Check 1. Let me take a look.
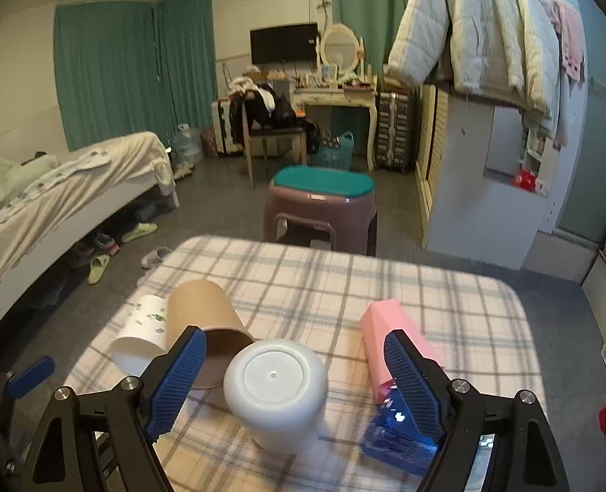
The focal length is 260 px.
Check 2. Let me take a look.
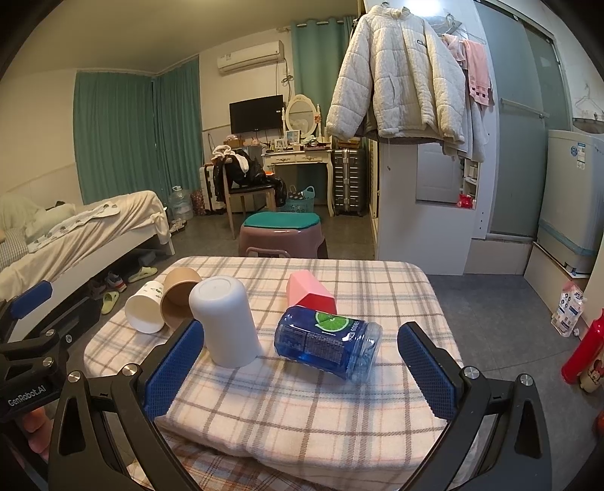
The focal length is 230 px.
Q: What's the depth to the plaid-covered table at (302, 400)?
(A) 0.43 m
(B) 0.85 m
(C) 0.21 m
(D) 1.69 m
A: (C) 0.21 m
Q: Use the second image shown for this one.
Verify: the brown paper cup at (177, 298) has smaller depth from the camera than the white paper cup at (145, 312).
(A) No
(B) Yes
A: (A) No
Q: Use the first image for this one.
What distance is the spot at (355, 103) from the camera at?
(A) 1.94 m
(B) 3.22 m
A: (A) 1.94 m
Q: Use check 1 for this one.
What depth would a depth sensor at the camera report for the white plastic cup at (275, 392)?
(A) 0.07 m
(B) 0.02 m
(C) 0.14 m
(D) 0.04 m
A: (C) 0.14 m
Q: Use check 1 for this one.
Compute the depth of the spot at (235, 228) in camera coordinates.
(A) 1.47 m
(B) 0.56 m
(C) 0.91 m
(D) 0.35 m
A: (A) 1.47 m
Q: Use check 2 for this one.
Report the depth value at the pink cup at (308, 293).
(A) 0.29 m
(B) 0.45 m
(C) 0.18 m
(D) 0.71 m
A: (A) 0.29 m
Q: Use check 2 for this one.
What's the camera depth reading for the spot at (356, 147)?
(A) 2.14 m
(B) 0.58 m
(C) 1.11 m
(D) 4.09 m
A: (A) 2.14 m
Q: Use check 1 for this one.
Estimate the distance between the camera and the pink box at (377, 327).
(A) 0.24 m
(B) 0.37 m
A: (A) 0.24 m
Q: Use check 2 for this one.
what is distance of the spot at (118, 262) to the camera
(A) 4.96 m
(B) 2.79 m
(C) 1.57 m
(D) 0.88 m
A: (C) 1.57 m
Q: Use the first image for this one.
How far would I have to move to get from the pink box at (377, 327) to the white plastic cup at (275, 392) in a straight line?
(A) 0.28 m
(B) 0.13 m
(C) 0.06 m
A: (B) 0.13 m
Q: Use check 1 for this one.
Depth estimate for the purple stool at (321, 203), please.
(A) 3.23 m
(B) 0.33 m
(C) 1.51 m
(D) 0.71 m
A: (D) 0.71 m
